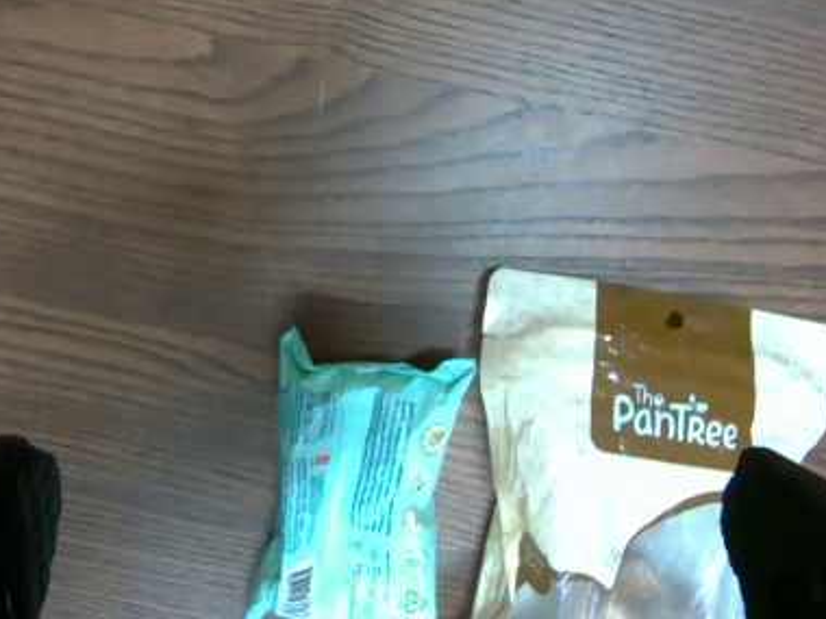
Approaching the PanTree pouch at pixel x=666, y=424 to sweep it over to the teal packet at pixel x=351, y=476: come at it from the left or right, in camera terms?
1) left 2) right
2
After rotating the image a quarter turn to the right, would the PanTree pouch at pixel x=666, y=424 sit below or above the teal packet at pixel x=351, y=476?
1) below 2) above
1
